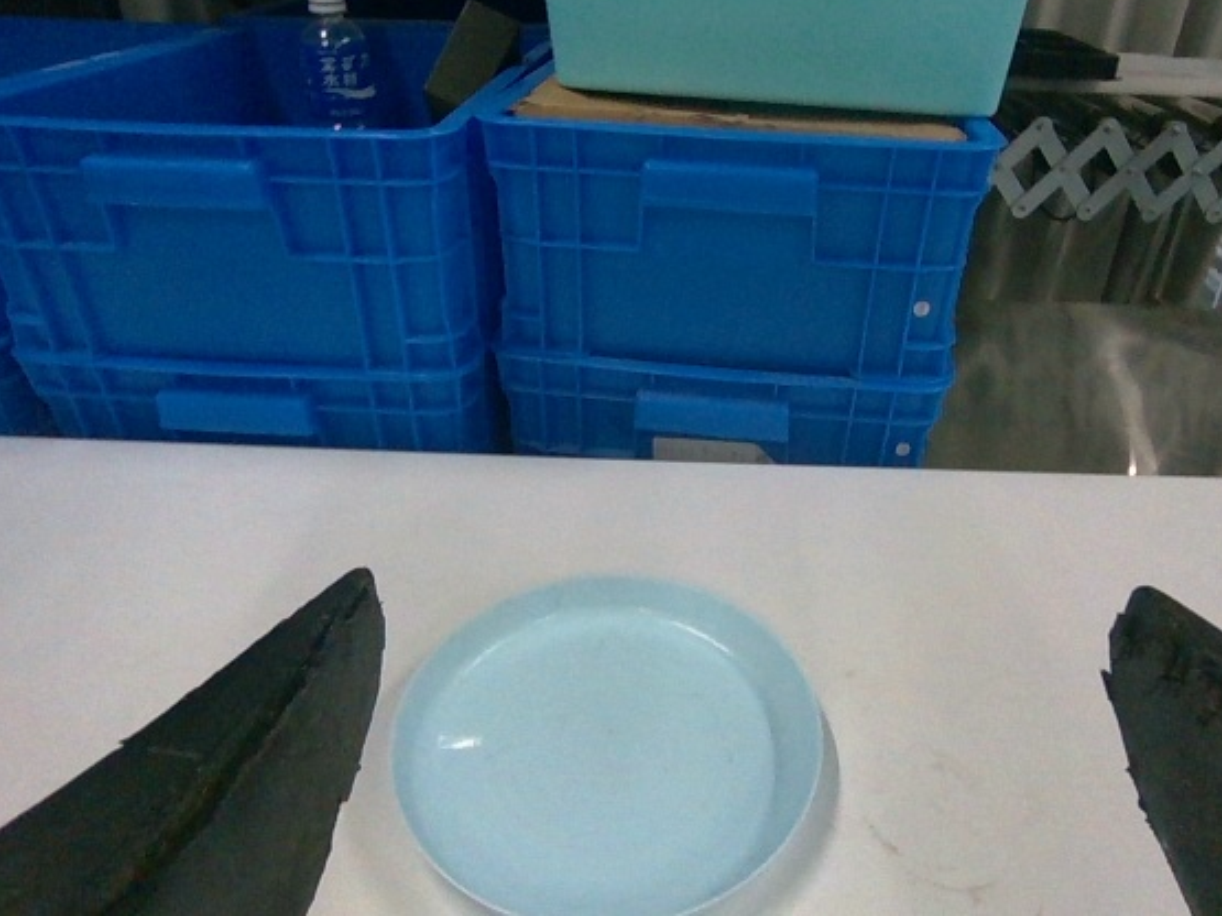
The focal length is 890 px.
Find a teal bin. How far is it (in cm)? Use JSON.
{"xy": [784, 9], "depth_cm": 54.7}
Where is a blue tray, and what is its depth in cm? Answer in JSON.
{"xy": [611, 747], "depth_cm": 38.6}
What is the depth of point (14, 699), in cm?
40.5
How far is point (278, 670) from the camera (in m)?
0.08
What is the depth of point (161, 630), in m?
0.44
